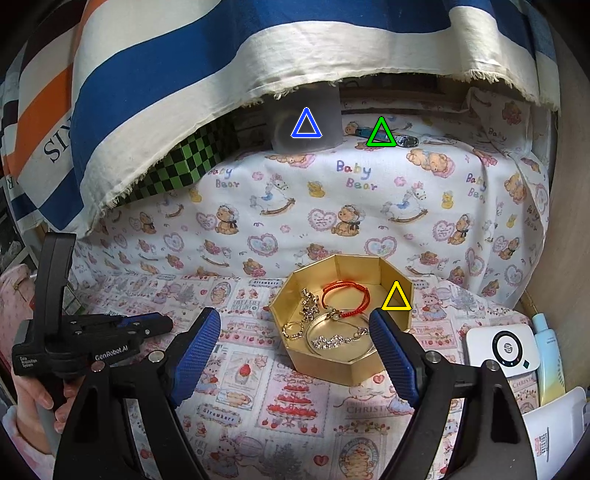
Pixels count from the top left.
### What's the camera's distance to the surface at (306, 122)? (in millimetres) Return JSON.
{"result_mm": 185}

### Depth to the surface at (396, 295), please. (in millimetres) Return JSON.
{"result_mm": 204}

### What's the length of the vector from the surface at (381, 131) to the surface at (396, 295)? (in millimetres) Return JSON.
{"result_mm": 170}

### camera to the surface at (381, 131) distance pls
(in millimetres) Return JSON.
{"result_mm": 203}

